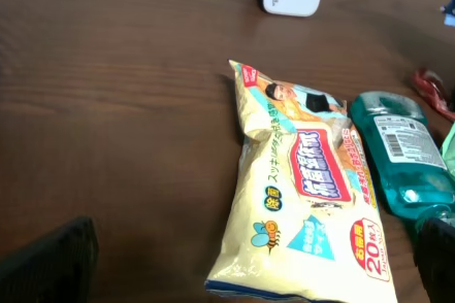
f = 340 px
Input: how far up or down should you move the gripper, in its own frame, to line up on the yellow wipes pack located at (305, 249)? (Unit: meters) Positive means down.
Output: 0.08
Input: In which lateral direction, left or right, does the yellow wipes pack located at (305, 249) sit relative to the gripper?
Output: right
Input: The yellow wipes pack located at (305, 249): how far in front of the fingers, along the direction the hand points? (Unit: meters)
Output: 0.07
